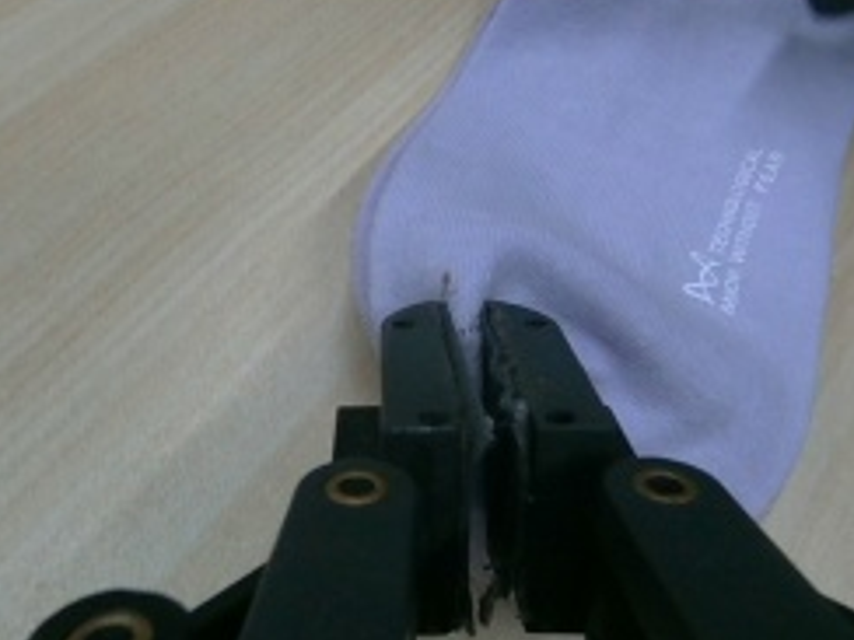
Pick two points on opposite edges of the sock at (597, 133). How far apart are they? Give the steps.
Real span ≈ 8.2 cm
Edges: (460, 69), (831, 243)
Span in the image = √((831 - 460)² + (243 - 69)²) = 410 px
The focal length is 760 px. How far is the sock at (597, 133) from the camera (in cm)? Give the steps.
Distance = focal length · real span / span in the image = 760 · 8.2 / 410 = 15.2 cm
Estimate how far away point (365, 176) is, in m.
0.146
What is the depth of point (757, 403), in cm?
11.6
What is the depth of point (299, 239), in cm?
13.8
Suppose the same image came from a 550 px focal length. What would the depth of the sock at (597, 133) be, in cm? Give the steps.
Distance = focal length · real span / span in the image = 550 · 8.2 / 410 = 11.0 cm
